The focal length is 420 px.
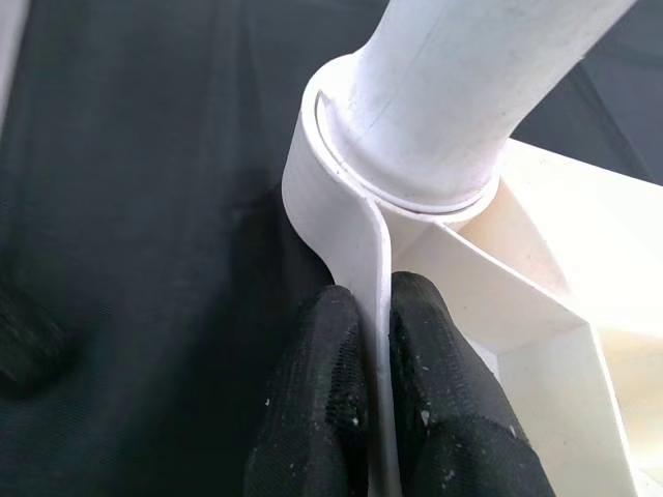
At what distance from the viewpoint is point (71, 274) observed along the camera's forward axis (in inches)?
4.77

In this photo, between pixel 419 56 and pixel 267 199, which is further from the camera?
pixel 267 199

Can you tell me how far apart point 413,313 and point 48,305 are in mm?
102

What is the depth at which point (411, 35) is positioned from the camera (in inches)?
3.30

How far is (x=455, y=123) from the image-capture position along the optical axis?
91 mm

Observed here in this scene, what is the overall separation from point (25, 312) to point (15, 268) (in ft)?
0.045

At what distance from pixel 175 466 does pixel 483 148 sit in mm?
110

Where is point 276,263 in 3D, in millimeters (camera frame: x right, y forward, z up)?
(-19, 142, -7)

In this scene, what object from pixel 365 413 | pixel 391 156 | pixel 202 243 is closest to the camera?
pixel 365 413

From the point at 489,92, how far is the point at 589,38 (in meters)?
0.019

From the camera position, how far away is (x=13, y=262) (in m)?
0.118

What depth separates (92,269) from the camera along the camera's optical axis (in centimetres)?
12.4

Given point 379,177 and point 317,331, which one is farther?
point 379,177

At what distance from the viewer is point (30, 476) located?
9.8 centimetres

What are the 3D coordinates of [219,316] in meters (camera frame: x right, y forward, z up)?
(-0.035, 0.129, -0.022)

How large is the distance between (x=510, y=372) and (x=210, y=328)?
10.2 centimetres

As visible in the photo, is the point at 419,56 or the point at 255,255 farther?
the point at 255,255

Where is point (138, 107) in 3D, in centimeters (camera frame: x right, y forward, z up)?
(-7.2, 15.6, 5.1)

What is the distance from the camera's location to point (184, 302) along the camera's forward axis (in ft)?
0.419

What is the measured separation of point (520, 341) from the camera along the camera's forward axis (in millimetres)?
143

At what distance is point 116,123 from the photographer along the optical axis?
150mm

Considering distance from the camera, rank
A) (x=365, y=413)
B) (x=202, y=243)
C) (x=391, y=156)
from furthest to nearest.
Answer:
1. (x=202, y=243)
2. (x=391, y=156)
3. (x=365, y=413)

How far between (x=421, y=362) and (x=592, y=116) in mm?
263
